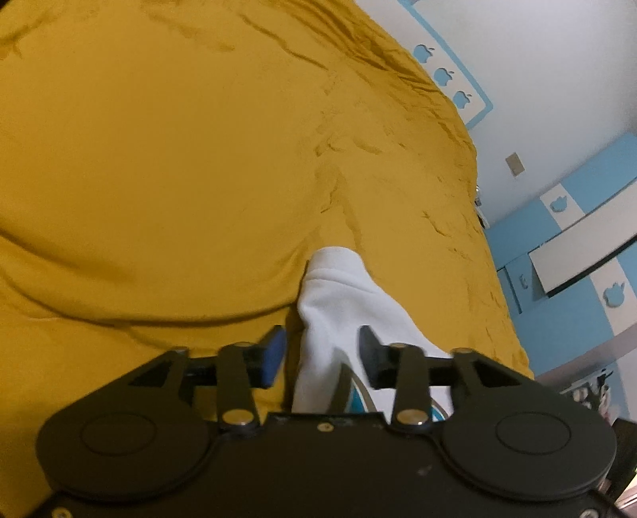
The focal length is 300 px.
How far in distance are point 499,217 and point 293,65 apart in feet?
6.211

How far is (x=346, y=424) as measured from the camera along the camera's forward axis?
0.198 feet

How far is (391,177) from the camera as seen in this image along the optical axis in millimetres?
367

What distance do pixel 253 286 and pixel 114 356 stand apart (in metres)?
0.080

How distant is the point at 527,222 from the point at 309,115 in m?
1.838

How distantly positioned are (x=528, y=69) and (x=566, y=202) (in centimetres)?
84.8

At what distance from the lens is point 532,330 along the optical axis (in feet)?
4.056

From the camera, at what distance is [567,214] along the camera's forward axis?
1.316 meters

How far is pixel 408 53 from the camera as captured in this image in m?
0.910

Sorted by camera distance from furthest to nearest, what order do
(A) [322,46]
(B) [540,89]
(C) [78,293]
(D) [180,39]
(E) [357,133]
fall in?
(B) [540,89] > (A) [322,46] > (E) [357,133] > (D) [180,39] > (C) [78,293]

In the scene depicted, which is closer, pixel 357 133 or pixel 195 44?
pixel 195 44

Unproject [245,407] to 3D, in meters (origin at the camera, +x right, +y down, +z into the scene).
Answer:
(-0.019, 0.036, 0.063)

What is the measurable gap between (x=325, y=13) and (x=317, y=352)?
1.031 meters

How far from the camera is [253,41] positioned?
0.298 meters

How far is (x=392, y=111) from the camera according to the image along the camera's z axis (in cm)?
69.8

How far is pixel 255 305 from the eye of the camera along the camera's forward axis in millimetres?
146

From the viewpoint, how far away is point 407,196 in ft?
1.223

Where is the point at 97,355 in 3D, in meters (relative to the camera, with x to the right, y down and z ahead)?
(-0.090, 0.038, 0.086)

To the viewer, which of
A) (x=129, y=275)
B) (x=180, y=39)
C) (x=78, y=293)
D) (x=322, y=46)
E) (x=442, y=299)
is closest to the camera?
(x=78, y=293)

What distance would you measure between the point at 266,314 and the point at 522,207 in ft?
6.717

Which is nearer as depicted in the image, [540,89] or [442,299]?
[442,299]

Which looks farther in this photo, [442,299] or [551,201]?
[551,201]

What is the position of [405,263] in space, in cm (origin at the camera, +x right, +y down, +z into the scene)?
(7.4, 0.5, 25.9)
